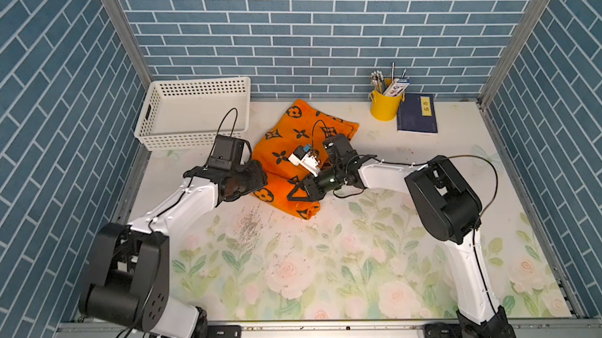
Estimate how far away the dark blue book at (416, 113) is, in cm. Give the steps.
Edge pixels: (396, 113), (436, 113)
Physical span ≈ 13.8 cm
Span in the image = 436 − 396 = 40 px
Focal length ≈ 340 px
Distance from the camera = focal length × physical span ÷ span in the image = 340 × 13.8 ÷ 40 = 117.3 cm
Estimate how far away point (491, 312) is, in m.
0.65
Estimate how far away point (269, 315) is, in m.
0.79
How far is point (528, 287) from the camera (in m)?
0.84
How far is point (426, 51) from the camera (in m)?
1.12
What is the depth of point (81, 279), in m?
0.85
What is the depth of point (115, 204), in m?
1.01
